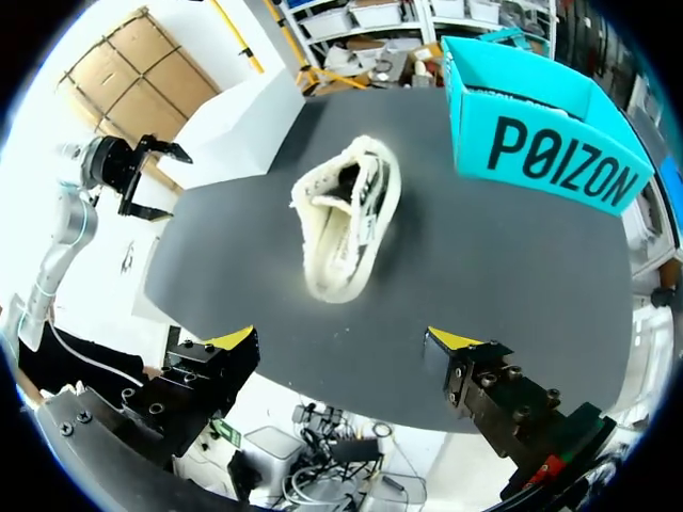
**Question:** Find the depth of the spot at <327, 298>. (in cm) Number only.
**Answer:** 26

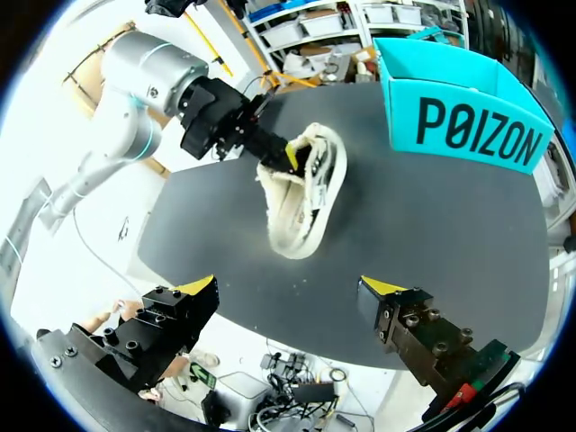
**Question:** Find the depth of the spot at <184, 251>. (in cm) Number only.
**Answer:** 42

